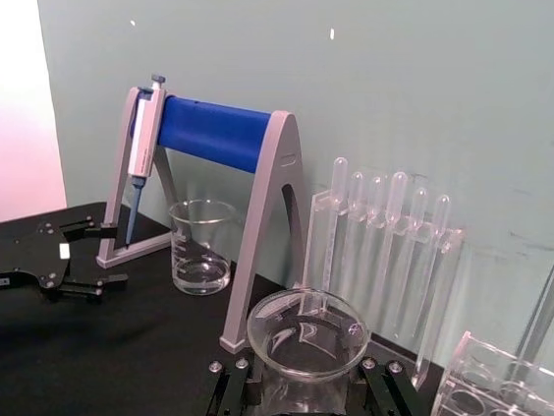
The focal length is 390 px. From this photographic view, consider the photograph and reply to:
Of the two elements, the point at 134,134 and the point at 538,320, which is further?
the point at 134,134

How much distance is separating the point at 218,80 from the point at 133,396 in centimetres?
43.5

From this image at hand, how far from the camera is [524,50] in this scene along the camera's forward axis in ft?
1.086

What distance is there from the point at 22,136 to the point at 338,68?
86.5 centimetres

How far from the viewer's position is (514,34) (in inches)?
13.12

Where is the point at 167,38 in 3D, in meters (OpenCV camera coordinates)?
(-0.181, -0.280, 0.644)

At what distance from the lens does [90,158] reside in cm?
93.2

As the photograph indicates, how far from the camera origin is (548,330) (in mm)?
369

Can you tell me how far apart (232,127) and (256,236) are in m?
0.132

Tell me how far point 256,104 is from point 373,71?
7.21 inches

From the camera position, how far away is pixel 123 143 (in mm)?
564

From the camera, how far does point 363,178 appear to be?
405 millimetres

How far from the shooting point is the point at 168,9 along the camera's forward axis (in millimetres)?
624

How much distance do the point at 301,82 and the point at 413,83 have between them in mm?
147

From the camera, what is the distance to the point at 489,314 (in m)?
0.404

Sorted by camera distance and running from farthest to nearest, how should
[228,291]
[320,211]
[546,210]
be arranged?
[228,291] > [320,211] > [546,210]

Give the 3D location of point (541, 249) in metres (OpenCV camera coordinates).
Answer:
(0.251, 0.039, 0.358)

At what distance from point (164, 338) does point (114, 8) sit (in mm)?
609

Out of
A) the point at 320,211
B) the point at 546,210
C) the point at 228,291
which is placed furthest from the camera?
the point at 228,291

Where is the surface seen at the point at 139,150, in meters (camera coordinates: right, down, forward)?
(-0.183, -0.076, 0.521)

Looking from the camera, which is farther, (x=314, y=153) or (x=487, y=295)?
(x=314, y=153)

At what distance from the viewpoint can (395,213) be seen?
0.389 m

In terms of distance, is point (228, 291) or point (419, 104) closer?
point (419, 104)
